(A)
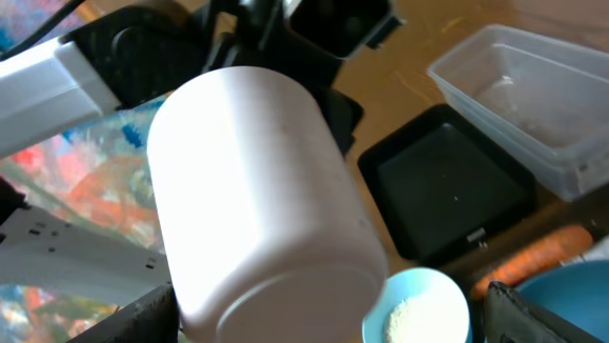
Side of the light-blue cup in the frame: right.
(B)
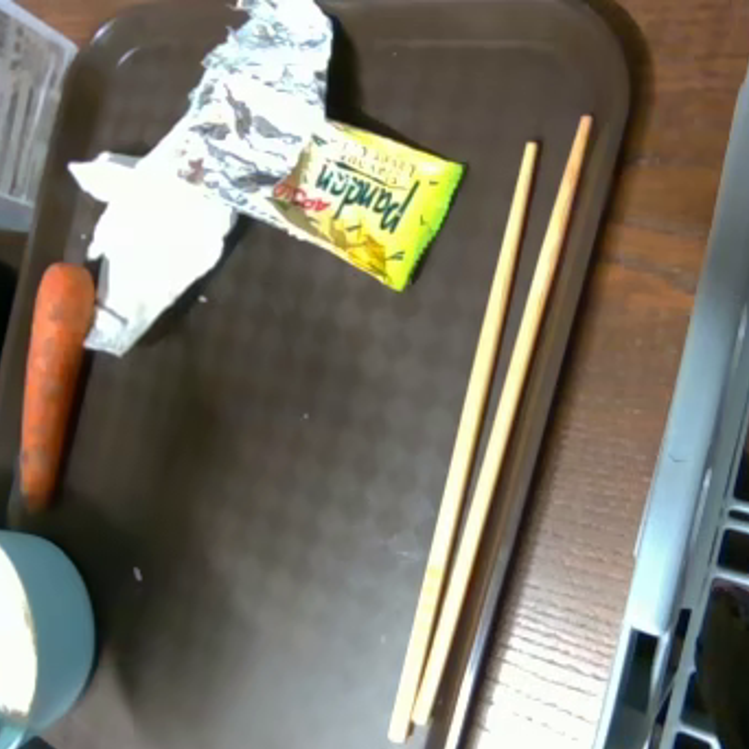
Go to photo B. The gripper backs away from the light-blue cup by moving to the right.
